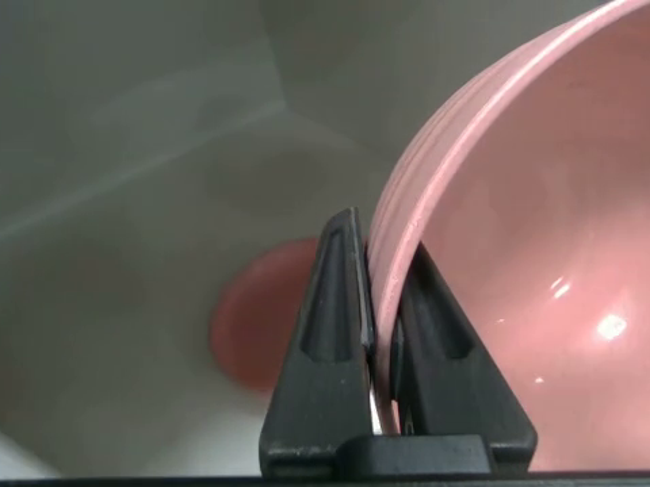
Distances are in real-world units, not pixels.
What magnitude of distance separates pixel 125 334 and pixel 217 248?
0.120m

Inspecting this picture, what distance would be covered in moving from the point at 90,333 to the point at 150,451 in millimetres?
140

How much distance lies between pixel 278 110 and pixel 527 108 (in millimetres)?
581

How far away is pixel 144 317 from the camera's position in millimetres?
406

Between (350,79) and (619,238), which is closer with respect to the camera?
(619,238)

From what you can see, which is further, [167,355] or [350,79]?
[350,79]

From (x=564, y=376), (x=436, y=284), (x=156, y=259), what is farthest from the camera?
(x=156, y=259)

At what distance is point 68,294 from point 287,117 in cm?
37.9

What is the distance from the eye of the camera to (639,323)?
16.0 cm

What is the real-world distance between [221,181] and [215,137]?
128 mm

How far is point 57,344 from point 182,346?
4.58 inches

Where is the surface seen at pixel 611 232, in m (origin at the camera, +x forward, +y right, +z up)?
(0.160, 0.106, 0.004)

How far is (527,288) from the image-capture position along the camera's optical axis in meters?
0.163

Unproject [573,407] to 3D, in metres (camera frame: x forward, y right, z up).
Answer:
(0.155, 0.090, -0.059)

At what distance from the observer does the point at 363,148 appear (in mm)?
566

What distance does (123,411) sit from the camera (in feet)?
1.114

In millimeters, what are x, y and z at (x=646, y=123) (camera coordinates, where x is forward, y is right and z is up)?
(142, 106, 40)

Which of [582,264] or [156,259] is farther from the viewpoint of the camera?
[156,259]

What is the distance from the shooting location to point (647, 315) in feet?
0.521

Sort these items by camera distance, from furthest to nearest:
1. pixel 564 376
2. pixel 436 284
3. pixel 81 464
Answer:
1. pixel 81 464
2. pixel 564 376
3. pixel 436 284

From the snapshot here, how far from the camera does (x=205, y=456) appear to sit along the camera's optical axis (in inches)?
11.94

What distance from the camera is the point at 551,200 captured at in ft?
0.509

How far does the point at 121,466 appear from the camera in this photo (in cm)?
30.6
